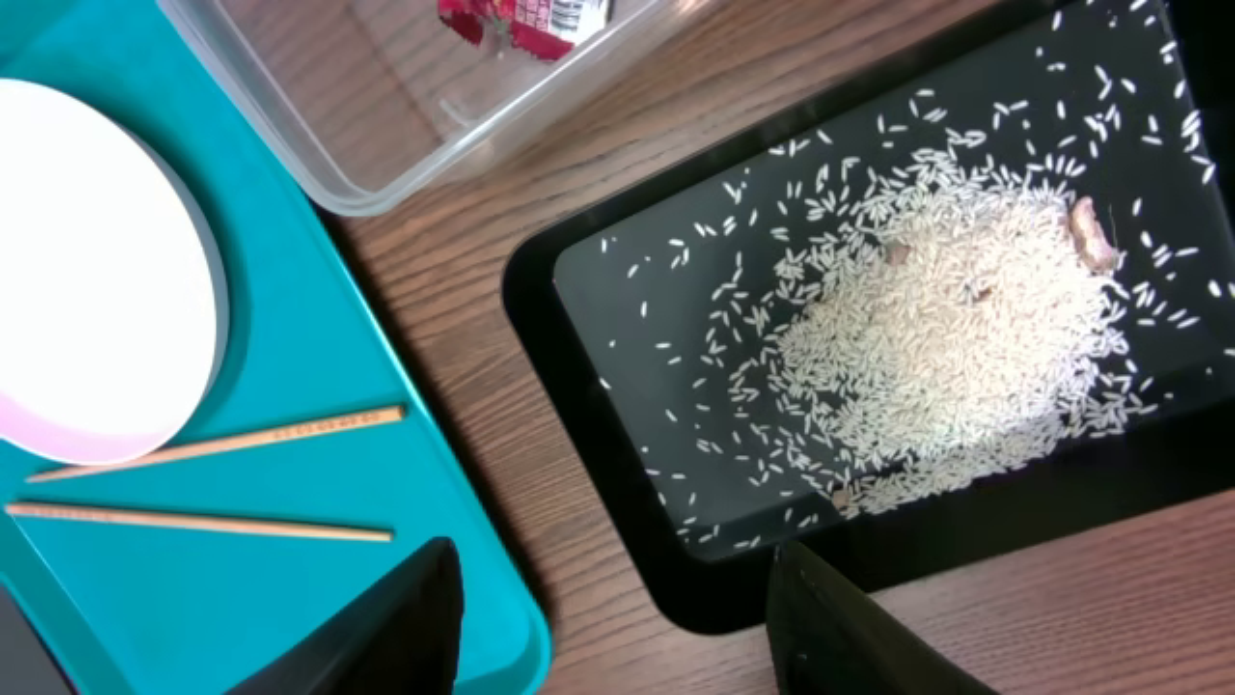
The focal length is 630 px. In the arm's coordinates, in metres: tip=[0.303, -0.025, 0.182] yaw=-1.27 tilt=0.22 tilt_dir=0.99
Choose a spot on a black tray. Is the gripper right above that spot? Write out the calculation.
Black tray: pixel (1112, 479)
Where the gripper would land: (674, 313)
Gap right in the picture ~ 0.177 m
Gap up in the picture ~ -0.057 m
Picture right, in the arm's axes = (cos(yaw), sin(yaw)) = (cos(-1.27), sin(-1.27)) = (0.296, -0.955)
Picture up, in the arm's axes = (-sin(yaw), cos(yaw)) = (0.955, 0.296)
Move = gap right * picture right + gap up * picture up = 0.177 * (0.296, -0.955) + (-0.057) * (0.955, 0.296) = (-0.002, -0.186) m
Target = tip + move = (0.303, -0.025) + (-0.002, -0.186) = (0.301, -0.211) m
Length of the move = sqrt((-0.002)**2 + (-0.186)**2) = 0.186 m
Lined up (within 0.02 m)? 0.186 >= 0.02, so no
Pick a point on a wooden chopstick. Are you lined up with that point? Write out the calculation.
Wooden chopstick: pixel (392, 414)
Where the gripper would land: (674, 313)
Gap right in the picture ~ -0.138 m
Gap up in the picture ~ -0.054 m
Picture right, in the arm's axes = (cos(yaw), sin(yaw)) = (cos(-1.27), sin(-1.27)) = (0.296, -0.955)
Picture up, in the arm's axes = (-sin(yaw), cos(yaw)) = (0.955, 0.296)
Move = gap right * picture right + gap up * picture up = -0.138 * (0.296, -0.955) + (-0.054) * (0.955, 0.296) = (-0.092, 0.116) m
Target = tip + move = (0.303, -0.025) + (-0.092, 0.116) = (0.211, 0.091) m
Length of the move = sqrt((-0.092)**2 + 0.116**2) = 0.148 m
Lined up (within 0.02 m)? 0.148 >= 0.02, so no
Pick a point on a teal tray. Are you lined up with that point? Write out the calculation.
Teal tray: pixel (164, 609)
Where the gripper would land: (674, 313)
Gap right in the picture ~ -0.303 m
Gap up in the picture ~ -0.193 m
Picture right, in the arm's axes = (cos(yaw), sin(yaw)) = (cos(-1.27), sin(-1.27)) = (0.296, -0.955)
Picture up, in the arm's axes = (-sin(yaw), cos(yaw)) = (0.955, 0.296)
Move = gap right * picture right + gap up * picture up = -0.303 * (0.296, -0.955) + (-0.193) * (0.955, 0.296) = (-0.274, 0.232) m
Target = tip + move = (0.303, -0.025) + (-0.274, 0.232) = (0.029, 0.207) m
Length of the move = sqrt((-0.274)**2 + 0.232**2) = 0.359 m
Lined up (within 0.02 m)? 0.359 >= 0.02, so no
